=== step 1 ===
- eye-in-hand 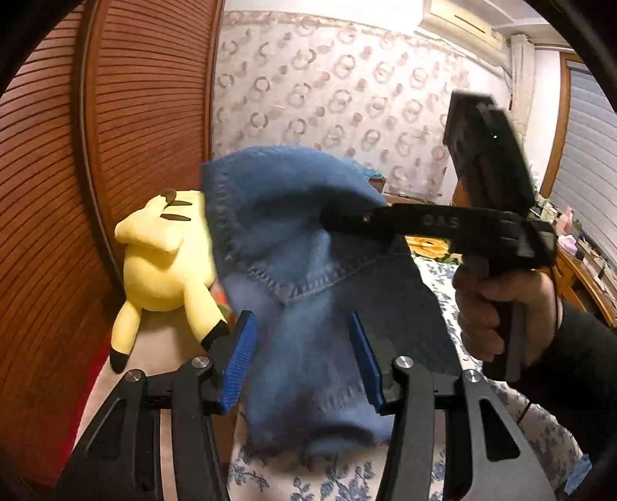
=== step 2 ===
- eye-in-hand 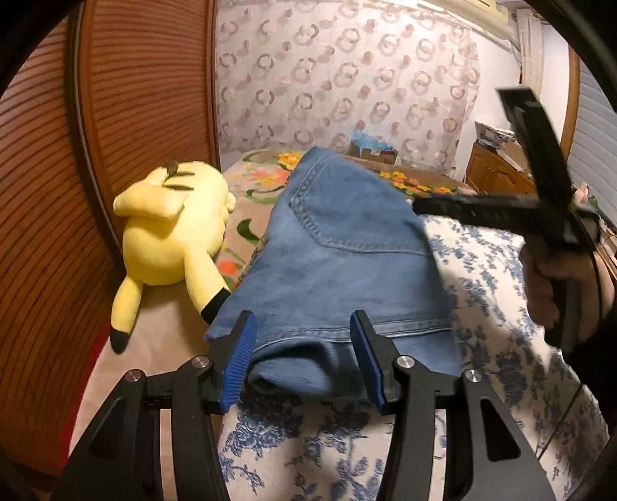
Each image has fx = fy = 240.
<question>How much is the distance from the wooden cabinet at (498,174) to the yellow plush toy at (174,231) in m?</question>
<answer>2.173</answer>
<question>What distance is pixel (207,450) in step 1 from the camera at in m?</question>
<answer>0.043</answer>
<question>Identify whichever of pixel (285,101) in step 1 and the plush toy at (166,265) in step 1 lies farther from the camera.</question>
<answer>pixel (285,101) in step 1</answer>
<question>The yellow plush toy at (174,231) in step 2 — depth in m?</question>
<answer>0.389</answer>
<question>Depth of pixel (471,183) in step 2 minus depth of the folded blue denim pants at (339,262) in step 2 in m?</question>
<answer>1.579</answer>
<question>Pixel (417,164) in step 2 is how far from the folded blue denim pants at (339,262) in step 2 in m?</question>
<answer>2.096</answer>
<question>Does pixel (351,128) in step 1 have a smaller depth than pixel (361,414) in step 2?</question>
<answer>No</answer>
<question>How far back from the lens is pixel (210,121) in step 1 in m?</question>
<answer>0.933</answer>
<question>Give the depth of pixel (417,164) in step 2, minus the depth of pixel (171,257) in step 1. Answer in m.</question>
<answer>1.406</answer>
